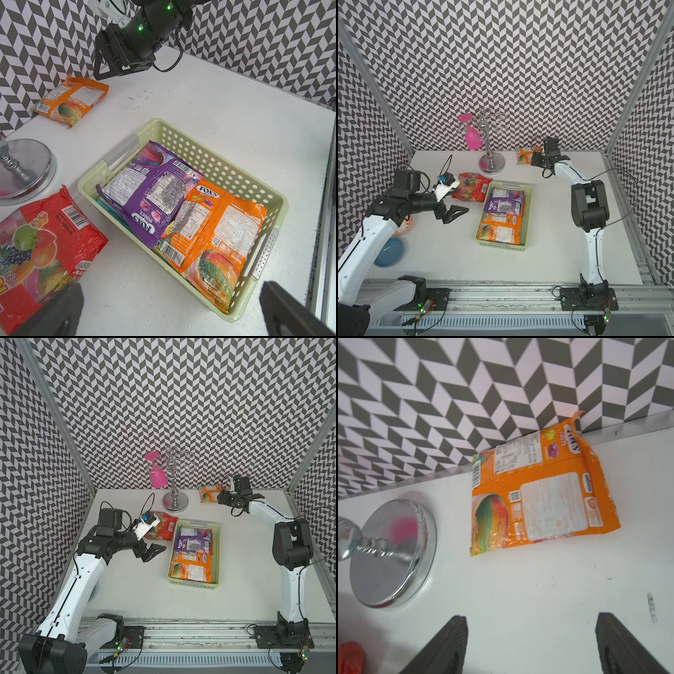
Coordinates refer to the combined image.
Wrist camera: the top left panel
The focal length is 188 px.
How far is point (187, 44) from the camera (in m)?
0.728
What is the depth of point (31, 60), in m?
0.457
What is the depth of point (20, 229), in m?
0.292
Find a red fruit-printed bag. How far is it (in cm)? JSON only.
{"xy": [31, 252], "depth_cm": 27.9}
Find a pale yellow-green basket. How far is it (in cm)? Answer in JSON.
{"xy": [241, 180], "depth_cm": 35.5}
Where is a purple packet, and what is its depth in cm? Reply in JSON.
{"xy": [148, 186], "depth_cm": 32.2}
